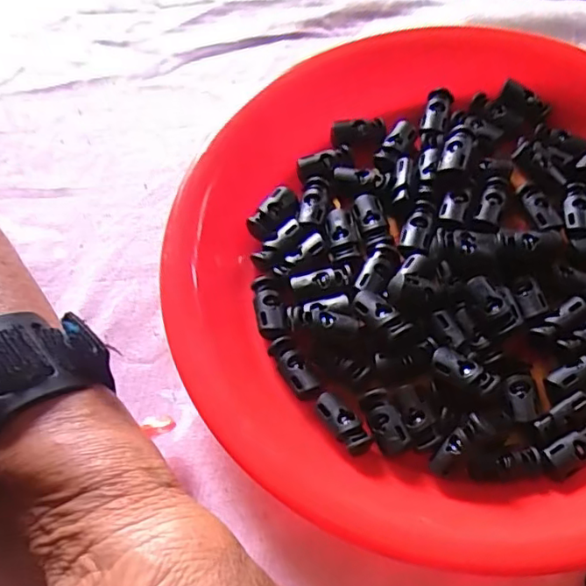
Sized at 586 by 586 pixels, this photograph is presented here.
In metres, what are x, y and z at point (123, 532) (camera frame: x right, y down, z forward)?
(-0.050, 0.070, 0.162)

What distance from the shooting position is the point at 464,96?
0.997 feet

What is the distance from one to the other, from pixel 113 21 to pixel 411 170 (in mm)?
195

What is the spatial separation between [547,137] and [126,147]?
0.212m

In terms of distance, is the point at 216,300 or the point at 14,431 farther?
the point at 216,300

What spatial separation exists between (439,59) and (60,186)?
201 millimetres

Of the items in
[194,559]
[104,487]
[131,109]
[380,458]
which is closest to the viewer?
[194,559]

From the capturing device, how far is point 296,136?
29.1 cm

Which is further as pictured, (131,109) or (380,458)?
(131,109)

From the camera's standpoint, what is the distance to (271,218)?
0.277m

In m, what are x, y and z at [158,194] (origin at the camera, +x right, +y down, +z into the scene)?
(-0.065, -0.046, 0.301)

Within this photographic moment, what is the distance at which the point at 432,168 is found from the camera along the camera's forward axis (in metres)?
0.282

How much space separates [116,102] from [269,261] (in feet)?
0.444

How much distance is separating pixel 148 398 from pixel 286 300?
73mm

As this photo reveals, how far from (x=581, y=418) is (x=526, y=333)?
1.64 inches

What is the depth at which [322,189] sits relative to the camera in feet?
0.933

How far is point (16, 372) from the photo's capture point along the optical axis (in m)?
0.192

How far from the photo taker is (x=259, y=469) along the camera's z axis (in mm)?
203

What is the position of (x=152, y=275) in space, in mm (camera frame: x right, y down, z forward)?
(-64, -6, 277)

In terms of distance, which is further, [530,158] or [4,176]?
[4,176]

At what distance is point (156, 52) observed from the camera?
35.0 cm

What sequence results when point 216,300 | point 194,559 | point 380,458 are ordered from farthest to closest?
point 216,300 > point 380,458 > point 194,559

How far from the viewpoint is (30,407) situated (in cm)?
19.0
